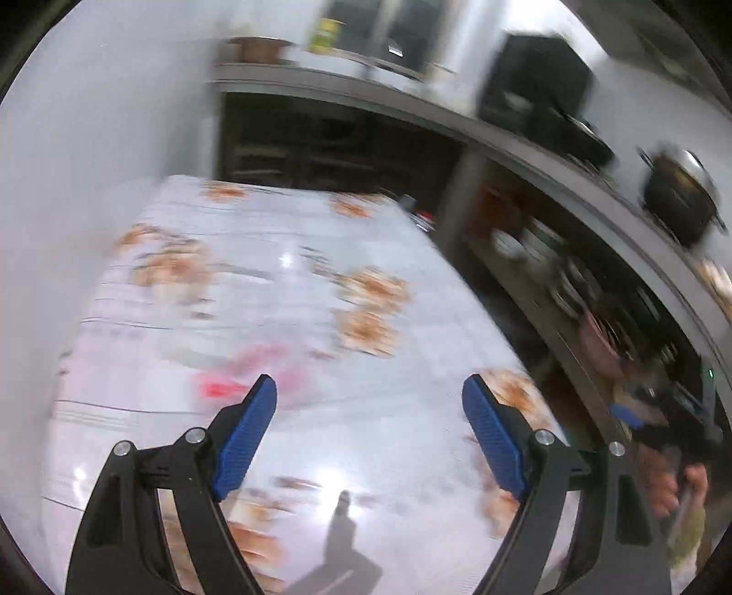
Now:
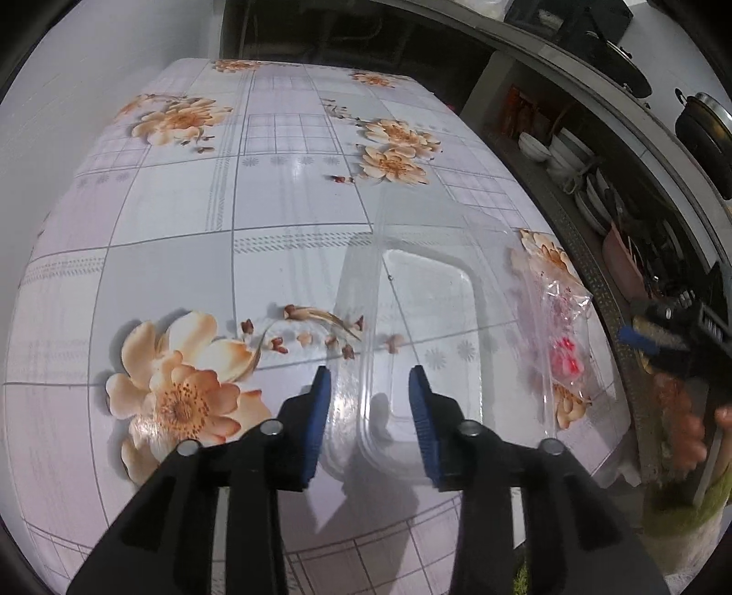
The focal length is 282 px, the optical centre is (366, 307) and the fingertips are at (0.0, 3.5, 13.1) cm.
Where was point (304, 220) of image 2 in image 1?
[293, 400]
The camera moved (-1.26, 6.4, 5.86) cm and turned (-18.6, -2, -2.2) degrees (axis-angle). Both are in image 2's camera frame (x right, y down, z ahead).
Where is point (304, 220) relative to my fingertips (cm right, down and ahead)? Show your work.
Same point in image 1: (293, 400)
Lens distortion: too large to triangulate
Depth by eye ~ 18.9 cm
Right of the camera ~ -4.4 cm
Down from the camera ~ -6.1 cm
From the fingertips = (right, down, depth) - fingertips = (-4.4, -6.1, 18.9) - (0.0, 3.5, 13.1) = (-4.4, -9.6, 5.8) cm
Between the fingers? no
